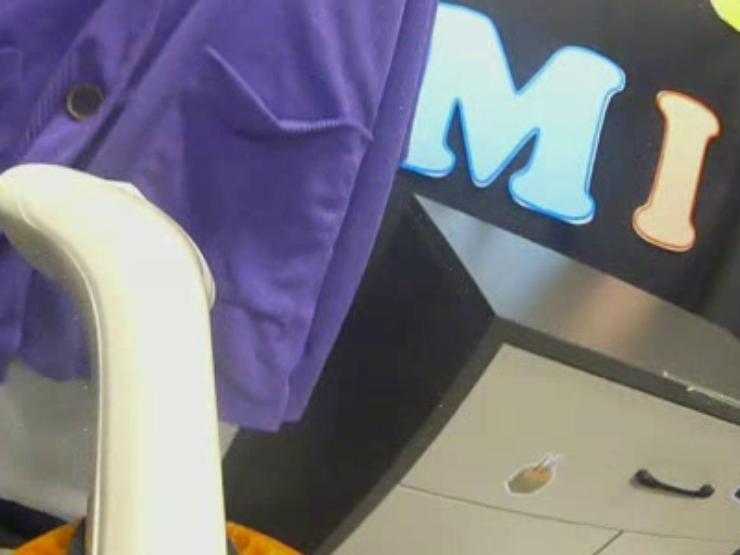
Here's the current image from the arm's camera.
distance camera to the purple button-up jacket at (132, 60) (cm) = 28.4
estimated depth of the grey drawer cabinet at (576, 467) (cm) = 43.4
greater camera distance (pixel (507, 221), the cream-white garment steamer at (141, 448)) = pixel (507, 221)
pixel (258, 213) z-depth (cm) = 34.9
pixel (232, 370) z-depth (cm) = 36.1
